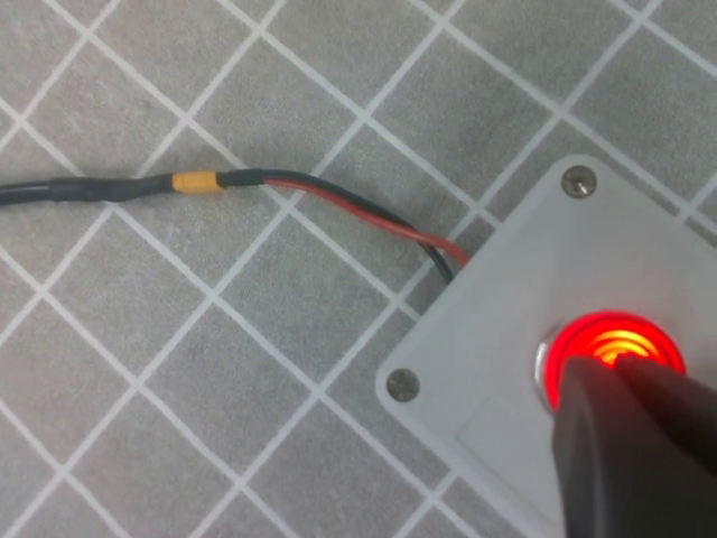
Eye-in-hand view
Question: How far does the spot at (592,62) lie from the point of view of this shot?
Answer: 22.3 cm

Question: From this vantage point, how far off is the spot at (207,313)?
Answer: 23.8 cm

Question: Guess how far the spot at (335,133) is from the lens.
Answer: 23.6 cm

